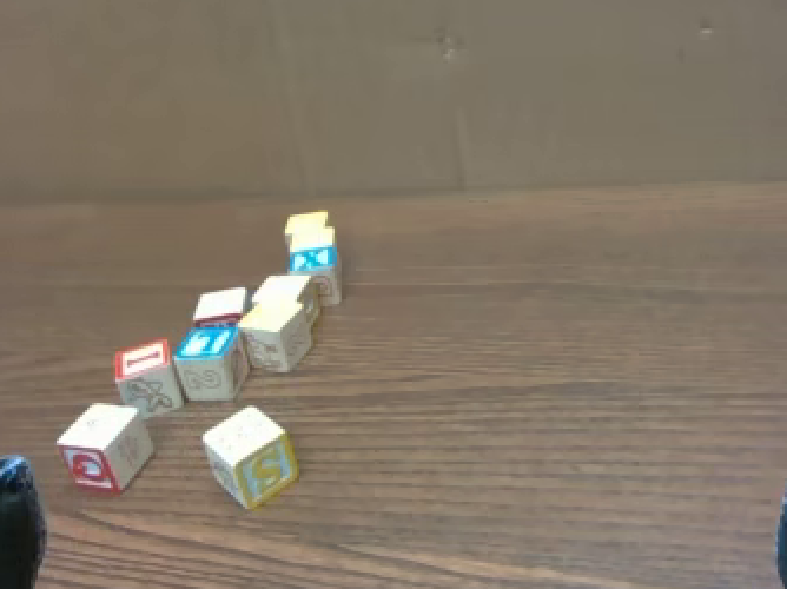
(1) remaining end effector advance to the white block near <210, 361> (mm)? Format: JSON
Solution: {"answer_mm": 279}
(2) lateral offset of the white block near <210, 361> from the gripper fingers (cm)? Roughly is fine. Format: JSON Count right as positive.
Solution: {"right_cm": -11}
